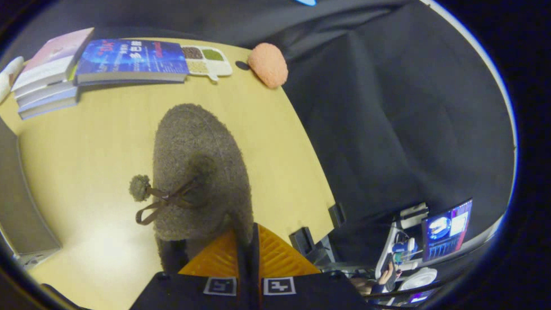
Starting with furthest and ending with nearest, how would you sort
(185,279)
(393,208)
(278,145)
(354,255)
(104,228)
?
(354,255), (393,208), (278,145), (104,228), (185,279)

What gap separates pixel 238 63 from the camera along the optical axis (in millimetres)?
572

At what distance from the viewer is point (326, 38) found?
0.787m

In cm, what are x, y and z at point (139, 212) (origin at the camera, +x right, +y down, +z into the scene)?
(-20.5, 10.1, 21.3)

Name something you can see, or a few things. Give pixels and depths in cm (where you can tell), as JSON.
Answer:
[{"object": "fuzzy grey-brown shoe", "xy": [200, 171]}, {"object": "grey flat panel", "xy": [8, 180]}, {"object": "small pompom", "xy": [139, 188]}, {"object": "fuzzy orange shoe", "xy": [268, 64], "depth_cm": 51.7}, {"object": "pale wooden table", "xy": [84, 175]}, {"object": "blue book", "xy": [132, 59], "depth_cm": 26.0}]

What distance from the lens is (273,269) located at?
0.261 feet

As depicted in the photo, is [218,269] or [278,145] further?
[278,145]

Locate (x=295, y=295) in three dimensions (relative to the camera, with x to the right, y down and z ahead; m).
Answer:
(0.011, 0.064, 0.053)

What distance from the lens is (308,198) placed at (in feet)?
1.503

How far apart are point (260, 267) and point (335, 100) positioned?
3.349 ft

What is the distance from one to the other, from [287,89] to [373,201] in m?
0.954

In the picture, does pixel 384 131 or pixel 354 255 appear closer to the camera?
pixel 384 131

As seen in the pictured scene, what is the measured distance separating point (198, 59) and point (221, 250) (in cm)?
55.0

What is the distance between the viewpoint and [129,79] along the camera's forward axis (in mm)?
264

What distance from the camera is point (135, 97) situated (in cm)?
29.5

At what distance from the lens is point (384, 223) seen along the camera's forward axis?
94.4 cm

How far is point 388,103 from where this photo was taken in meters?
0.780

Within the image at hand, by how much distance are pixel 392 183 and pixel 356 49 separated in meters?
0.845
